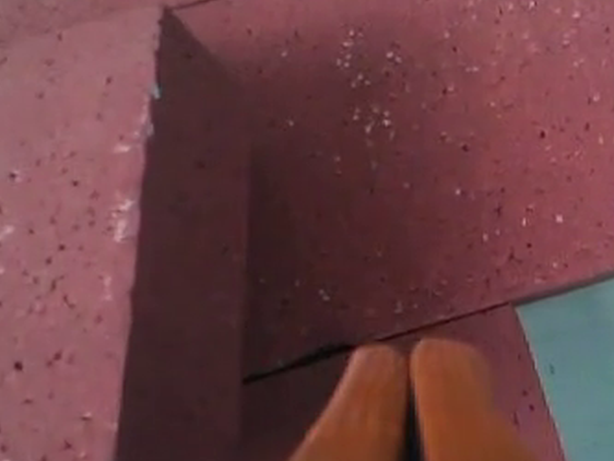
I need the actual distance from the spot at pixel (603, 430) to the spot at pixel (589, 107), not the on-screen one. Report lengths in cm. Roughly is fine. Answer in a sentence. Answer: The spot at pixel (603, 430) and the spot at pixel (589, 107) are 11 centimetres apart.
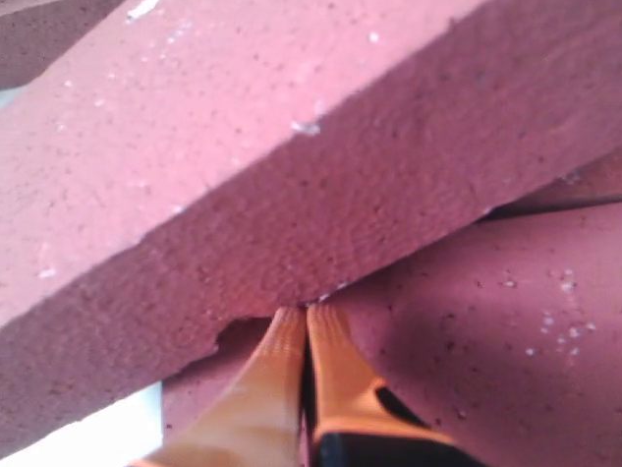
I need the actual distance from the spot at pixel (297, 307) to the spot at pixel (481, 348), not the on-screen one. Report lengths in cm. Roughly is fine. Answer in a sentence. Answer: The spot at pixel (297, 307) and the spot at pixel (481, 348) are 6 centimetres apart.
